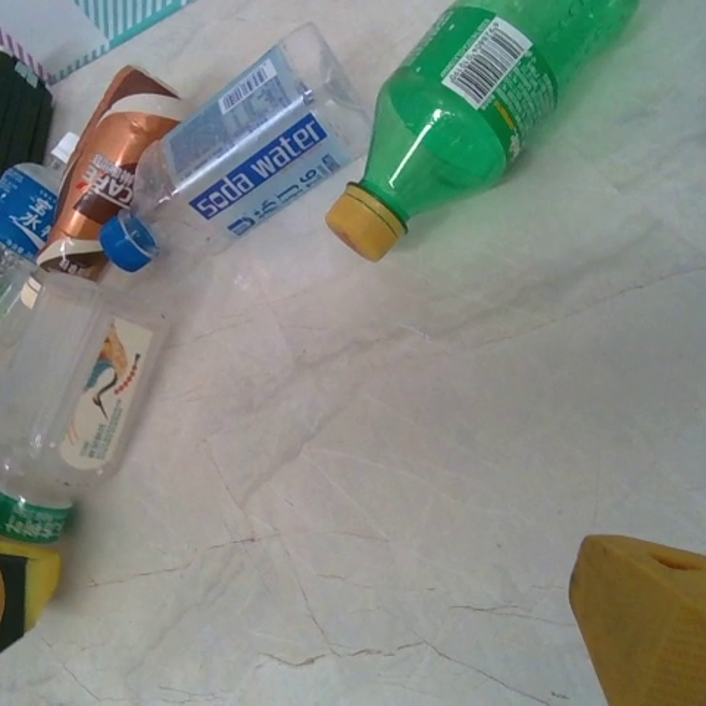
If someone wrongly assumed the green bottle @ x=475, y=88 and the brown-labelled bottle @ x=113, y=147 were equally far from the camera, would they underestimate or overestimate how big the brown-labelled bottle @ x=113, y=147 is compared with the green bottle @ x=475, y=88? Underestimate
If a robot wrongly reported which side of the green bottle @ x=475, y=88 the brown-labelled bottle @ x=113, y=147 is on, what did it report, right or left? Right
Along the image's horizontal, which way should someone push the brown-labelled bottle @ x=113, y=147 to move it toward the green bottle @ x=475, y=88, left or right? Right
If the brown-labelled bottle @ x=113, y=147 and the green bottle @ x=475, y=88 were lined up directly in front of the lens without changing how far each is from it, which would stay fully visible, the brown-labelled bottle @ x=113, y=147 or the green bottle @ x=475, y=88? The green bottle
